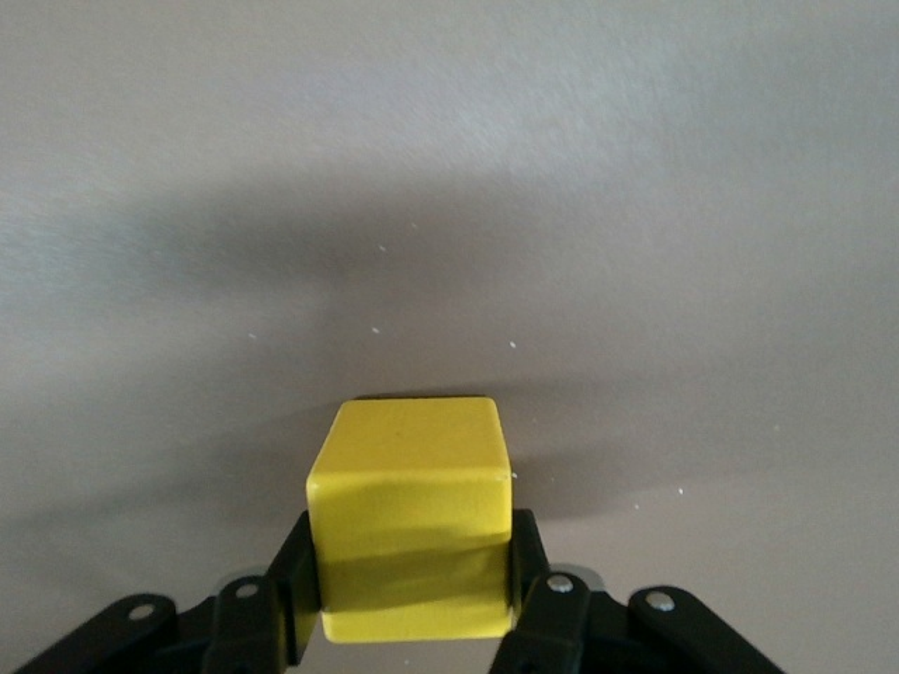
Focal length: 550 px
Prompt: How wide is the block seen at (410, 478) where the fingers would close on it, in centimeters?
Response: ~5.0 centimeters.

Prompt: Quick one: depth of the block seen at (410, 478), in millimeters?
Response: ~134 millimeters.

